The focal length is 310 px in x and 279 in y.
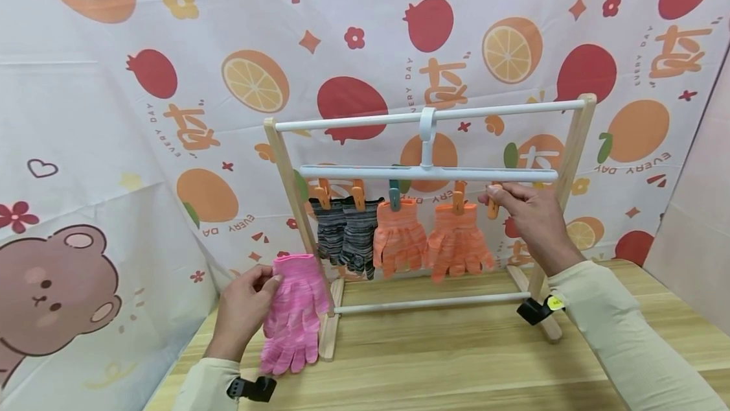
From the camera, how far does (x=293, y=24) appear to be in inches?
17.41

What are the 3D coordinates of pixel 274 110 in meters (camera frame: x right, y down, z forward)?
(-0.149, -0.174, 0.519)

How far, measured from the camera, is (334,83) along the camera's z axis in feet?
1.599

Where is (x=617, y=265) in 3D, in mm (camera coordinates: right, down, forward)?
(605, 160, 683)

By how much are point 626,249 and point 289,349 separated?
79.7 cm

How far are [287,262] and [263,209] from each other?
0.183 meters

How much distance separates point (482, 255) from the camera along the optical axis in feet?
1.687

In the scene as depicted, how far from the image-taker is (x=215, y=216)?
2.108 feet

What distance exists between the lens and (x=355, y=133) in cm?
53.5

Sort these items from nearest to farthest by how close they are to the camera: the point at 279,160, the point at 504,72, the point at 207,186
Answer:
the point at 279,160 < the point at 504,72 < the point at 207,186

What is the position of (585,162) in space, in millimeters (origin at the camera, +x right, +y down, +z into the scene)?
(459, -99, 595)

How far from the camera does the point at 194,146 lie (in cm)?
56.6

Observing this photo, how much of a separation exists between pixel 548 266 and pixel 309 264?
1.152 feet

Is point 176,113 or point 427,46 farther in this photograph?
point 176,113

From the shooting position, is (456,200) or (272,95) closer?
(456,200)

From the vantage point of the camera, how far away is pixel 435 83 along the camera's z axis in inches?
19.15

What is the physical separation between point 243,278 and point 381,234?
214mm

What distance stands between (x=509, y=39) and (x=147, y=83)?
577 millimetres

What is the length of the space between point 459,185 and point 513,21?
0.291 m

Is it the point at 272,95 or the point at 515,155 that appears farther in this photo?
the point at 515,155

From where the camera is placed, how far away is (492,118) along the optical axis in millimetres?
520

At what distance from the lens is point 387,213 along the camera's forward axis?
487 mm

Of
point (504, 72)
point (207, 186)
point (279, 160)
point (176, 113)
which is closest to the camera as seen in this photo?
point (279, 160)
